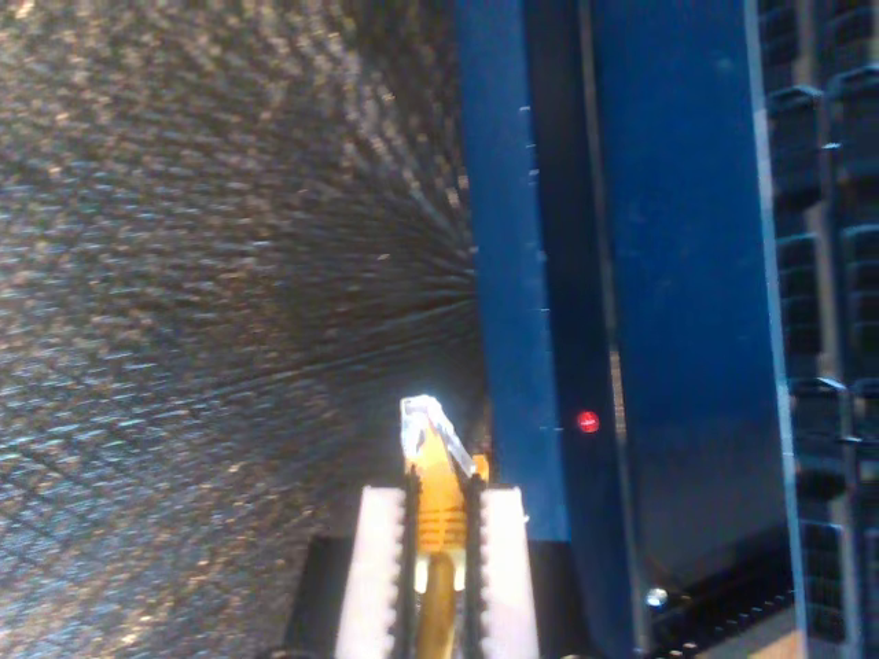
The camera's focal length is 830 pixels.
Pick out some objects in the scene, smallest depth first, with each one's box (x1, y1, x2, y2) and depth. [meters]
1. black plastic grid: [777, 235, 821, 356]; 0.317 m
2. black plastic grid: [766, 85, 823, 209]; 0.318 m
3. black plastic grid: [758, 0, 802, 89]; 0.318 m
4. black plastic grid: [801, 522, 846, 644]; 0.318 m

